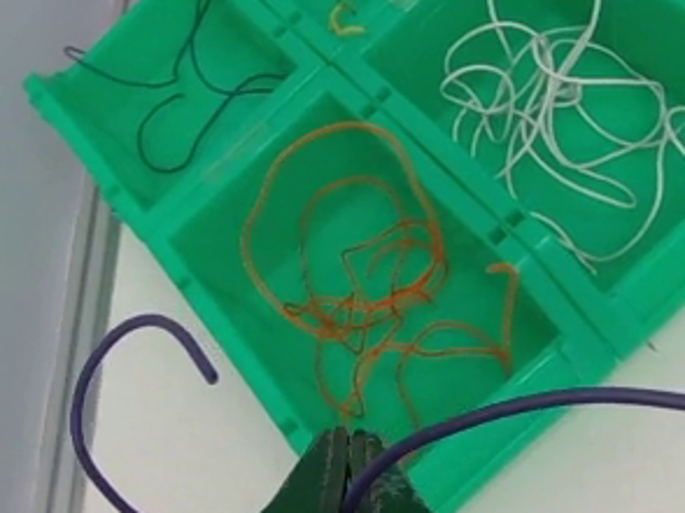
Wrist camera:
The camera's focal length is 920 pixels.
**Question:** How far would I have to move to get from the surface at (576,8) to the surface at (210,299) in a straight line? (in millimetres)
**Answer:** 221

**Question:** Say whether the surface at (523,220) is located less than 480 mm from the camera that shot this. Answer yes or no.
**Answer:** yes

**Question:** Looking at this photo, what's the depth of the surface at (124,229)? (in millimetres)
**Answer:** 542

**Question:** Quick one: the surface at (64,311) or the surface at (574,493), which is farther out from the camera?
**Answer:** surface at (64,311)

